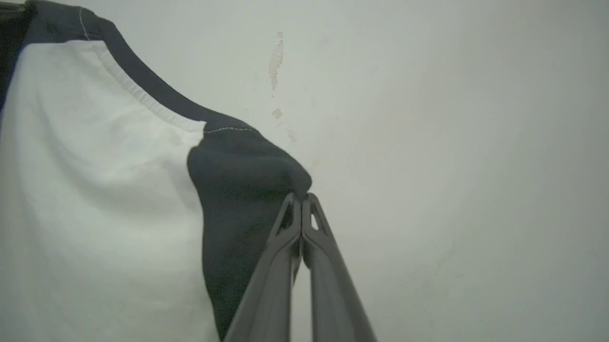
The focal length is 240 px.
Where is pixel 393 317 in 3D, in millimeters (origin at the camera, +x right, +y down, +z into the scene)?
(144, 234, 367)

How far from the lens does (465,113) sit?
33.4cm

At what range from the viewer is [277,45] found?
432 mm

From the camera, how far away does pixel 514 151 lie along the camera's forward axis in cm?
31.1

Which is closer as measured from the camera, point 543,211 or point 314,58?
point 543,211

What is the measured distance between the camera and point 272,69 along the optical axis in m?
0.43

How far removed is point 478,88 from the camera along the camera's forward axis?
1.102 feet

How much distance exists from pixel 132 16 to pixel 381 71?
1.687 ft

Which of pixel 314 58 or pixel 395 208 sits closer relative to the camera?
pixel 395 208

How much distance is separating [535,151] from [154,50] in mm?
667

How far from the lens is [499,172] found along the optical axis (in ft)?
1.03

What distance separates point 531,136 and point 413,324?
12.77 inches

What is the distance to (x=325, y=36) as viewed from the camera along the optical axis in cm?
40.5

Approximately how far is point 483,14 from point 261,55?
1.205 ft

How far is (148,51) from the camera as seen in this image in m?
0.46

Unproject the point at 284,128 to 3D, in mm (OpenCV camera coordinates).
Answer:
(-31, -70, 404)
